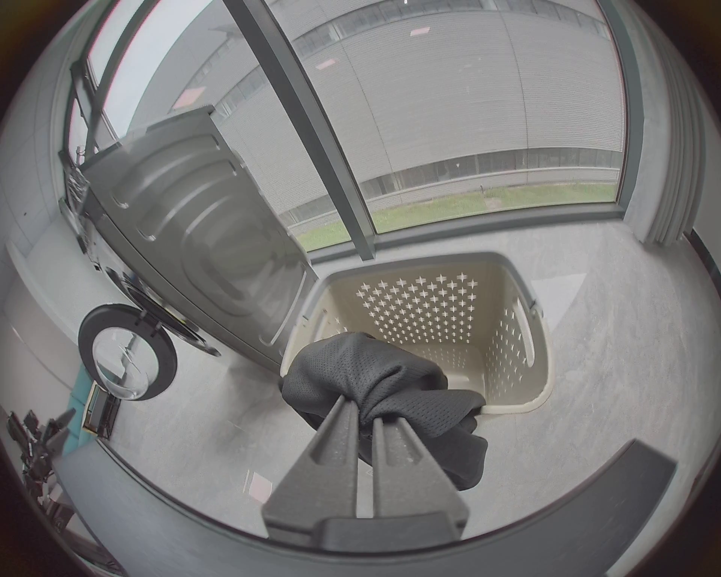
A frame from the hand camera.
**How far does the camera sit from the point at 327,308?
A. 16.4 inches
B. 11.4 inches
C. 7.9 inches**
A

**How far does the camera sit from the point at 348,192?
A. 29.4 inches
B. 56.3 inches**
A

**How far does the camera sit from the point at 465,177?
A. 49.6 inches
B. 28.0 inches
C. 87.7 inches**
B

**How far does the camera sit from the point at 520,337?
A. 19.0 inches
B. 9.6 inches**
B

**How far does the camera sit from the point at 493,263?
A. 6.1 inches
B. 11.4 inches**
B

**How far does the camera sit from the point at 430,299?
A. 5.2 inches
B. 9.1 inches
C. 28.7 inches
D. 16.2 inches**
D

